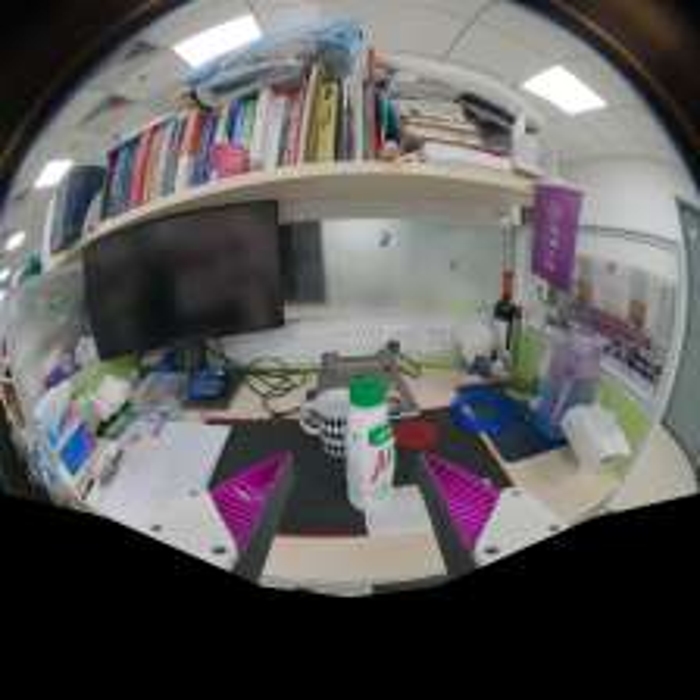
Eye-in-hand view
Taking the green cap at (367, 392) as the reference point, is the monitor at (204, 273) to the right or to the left in the picture?
=> left
what sideways direction should the dark bottle at (504, 310) move in to be centred in the image horizontally?
=> left
To reach the dark bottle at (504, 310), does the white bottle at (370, 454) need to go left or right, judging by the image?
=> right
Is the white bottle at (370, 454) more than 0.09 m in width? Answer yes or no.
=> no
If the green cap at (367, 392) stays put, does the monitor need a nudge closer to the camera or farther from the camera to meet it?
=> closer
Depth check: is the dark bottle at (504, 310) closer to or farther from the camera than the white bottle at (370, 454) is? Answer closer or farther.
=> farther
